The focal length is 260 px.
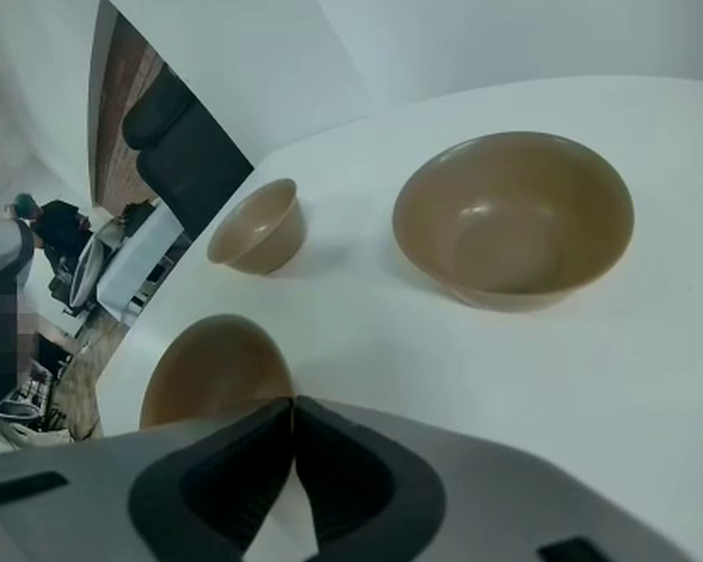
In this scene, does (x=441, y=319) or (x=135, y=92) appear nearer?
(x=441, y=319)

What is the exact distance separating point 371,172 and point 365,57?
0.20 metres

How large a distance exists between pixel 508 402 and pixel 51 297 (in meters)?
5.47

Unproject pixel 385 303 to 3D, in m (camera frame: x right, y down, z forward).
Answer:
(0.022, 0.015, 0.168)

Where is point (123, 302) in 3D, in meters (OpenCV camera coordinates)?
(-0.980, 0.101, 0.841)

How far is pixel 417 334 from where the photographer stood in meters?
0.14

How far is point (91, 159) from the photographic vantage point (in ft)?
4.31

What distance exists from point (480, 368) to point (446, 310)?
37 millimetres

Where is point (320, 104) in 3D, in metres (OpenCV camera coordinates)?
(-0.041, -0.308, 0.397)

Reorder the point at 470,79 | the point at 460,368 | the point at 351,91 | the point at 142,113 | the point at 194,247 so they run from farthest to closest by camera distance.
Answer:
the point at 142,113 > the point at 194,247 > the point at 351,91 > the point at 470,79 > the point at 460,368

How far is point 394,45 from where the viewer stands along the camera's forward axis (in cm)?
27.9

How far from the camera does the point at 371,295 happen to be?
0.18 meters

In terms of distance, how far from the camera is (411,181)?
0.15 m

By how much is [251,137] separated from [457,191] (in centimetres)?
55.3

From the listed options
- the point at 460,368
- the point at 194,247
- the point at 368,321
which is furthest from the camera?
the point at 194,247

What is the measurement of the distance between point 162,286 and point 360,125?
17.02 inches

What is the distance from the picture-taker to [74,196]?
8.243ft

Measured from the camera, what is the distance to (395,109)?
35.7 centimetres

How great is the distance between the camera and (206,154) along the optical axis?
68.0 cm

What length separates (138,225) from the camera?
119.2cm

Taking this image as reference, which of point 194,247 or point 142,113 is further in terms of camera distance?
point 142,113

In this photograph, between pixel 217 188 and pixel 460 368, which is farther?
pixel 217 188

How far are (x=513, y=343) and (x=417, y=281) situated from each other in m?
0.07
